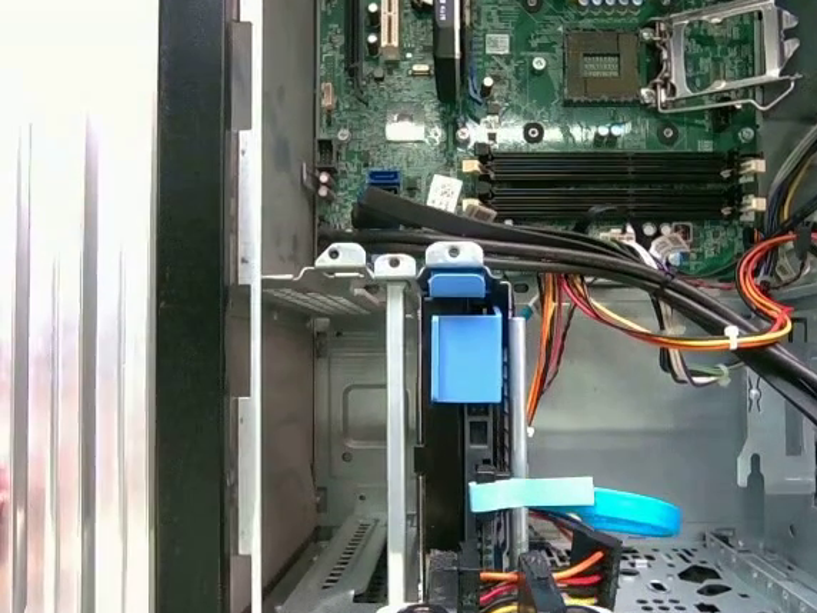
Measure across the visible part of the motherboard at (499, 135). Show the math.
Actual size ~ 24.3 cm
Endpoints: (319, 134), (757, 138)
Size in the image = sqrt((757 - 319)**2 + (138 - 134)**2) = 438 px
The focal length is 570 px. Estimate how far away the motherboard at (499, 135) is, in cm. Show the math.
Depth = focal length * actual size / size in the image = 570 * 24.3 / 438 = 31.6 cm
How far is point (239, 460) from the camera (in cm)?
15.9
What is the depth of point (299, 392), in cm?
29.1
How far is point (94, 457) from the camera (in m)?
0.33
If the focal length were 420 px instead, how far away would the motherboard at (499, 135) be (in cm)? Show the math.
Depth = focal length * actual size / size in the image = 420 * 24.3 / 438 = 23.3 cm
